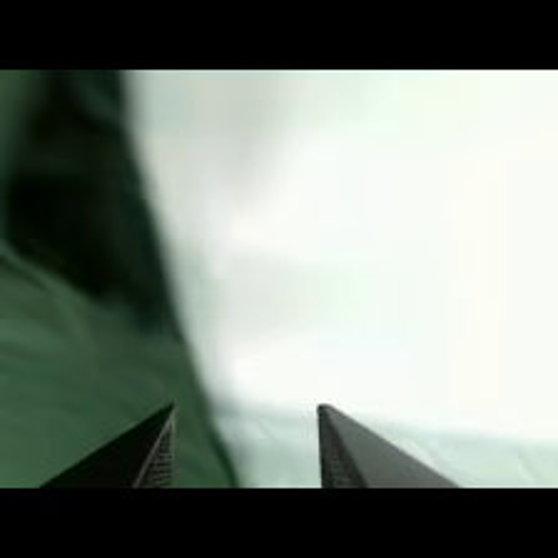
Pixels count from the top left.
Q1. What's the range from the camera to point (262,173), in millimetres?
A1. About 186 mm

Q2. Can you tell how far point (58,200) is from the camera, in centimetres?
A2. About 21.2 cm

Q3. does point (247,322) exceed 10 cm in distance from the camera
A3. Yes

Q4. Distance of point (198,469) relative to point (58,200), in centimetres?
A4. About 17.1 cm

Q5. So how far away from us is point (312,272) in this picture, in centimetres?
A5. About 21.0 cm

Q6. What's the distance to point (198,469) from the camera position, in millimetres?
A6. About 316 mm

